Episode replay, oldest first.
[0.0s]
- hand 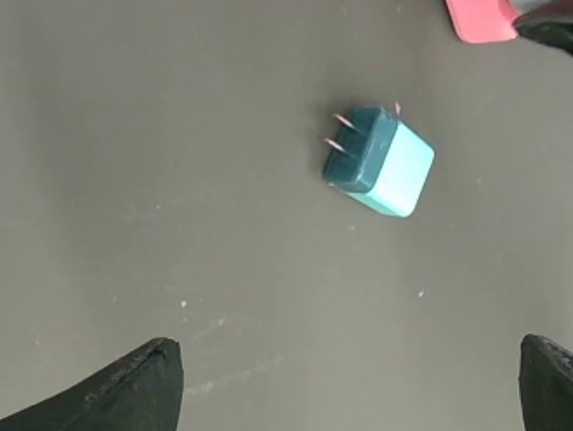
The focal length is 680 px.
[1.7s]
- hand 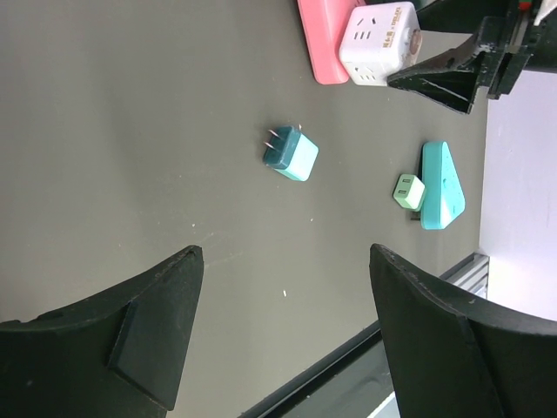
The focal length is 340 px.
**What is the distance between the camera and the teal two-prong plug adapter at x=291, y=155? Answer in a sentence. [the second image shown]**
Along the camera's viewing axis, the teal two-prong plug adapter at x=291, y=155 is 33.1 centimeters out.

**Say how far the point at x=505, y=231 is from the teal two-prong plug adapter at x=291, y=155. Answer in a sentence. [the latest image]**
Between the point at x=505, y=231 and the teal two-prong plug adapter at x=291, y=155, the distance is 65.7 centimeters.

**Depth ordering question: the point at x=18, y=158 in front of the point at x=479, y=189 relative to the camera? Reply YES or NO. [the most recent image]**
YES

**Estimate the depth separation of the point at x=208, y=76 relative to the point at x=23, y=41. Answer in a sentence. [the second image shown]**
How much farther the point at x=208, y=76 is than the point at x=23, y=41 from the camera: 8.2 centimeters.

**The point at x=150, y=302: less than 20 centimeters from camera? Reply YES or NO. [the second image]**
YES

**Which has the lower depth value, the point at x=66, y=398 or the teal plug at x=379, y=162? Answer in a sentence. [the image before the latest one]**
Comparing how far the point at x=66, y=398 and the teal plug at x=379, y=162 are from the camera, the nearer is the point at x=66, y=398.

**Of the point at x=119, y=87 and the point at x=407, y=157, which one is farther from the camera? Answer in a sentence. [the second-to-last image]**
Of the point at x=407, y=157 and the point at x=119, y=87, the more remote from the camera is the point at x=407, y=157.

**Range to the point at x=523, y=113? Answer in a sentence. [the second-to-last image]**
From where the picture was taken, the point at x=523, y=113 is about 42.6 centimeters away.

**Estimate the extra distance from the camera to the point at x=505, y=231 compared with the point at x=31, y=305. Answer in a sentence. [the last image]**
How much farther the point at x=505, y=231 is than the point at x=31, y=305 from the camera: 52.3 centimeters.

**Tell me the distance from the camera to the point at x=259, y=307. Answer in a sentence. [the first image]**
Seen from the camera, the point at x=259, y=307 lies at a depth of 33.0 centimeters.

